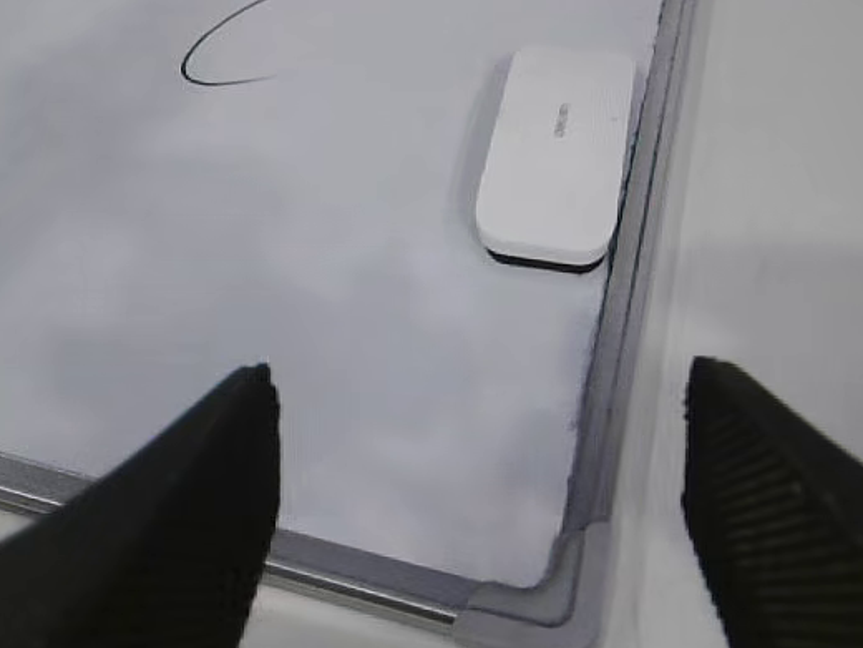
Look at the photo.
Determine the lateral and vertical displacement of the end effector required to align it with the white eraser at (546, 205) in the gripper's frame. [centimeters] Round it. Move the gripper 3 cm to the right and 6 cm down.
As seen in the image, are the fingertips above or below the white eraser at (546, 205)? The fingertips appear below the white eraser at (546, 205) in the image.
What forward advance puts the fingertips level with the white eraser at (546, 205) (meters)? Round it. I'd say 0.24 m.
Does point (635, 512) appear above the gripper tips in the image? No.
